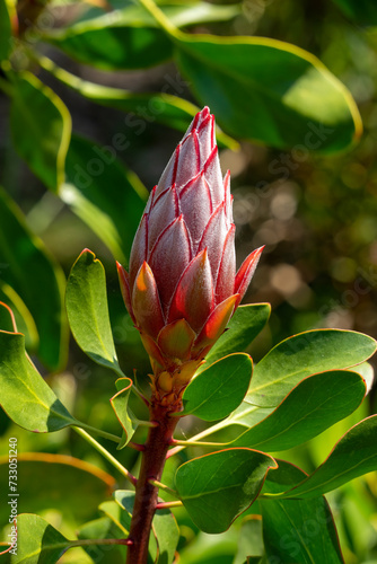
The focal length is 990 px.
What's the distance to the point at x=204, y=476 from the camera position? Round it.
27 centimeters.
What is the depth value of the green leaf at pixel x=137, y=106? Round it.
44 centimeters.
For this image, determine the depth of the broad oval leaf at pixel x=270, y=91. Round it.
41 centimeters.
Say whether the point at x=211, y=294 is located less than 50 centimeters from the camera that shot this. Yes or no?
Yes.
I want to know how far the broad oval leaf at pixel x=270, y=91 is from the green leaf at pixel x=137, y=106. Round it.
6 centimeters.
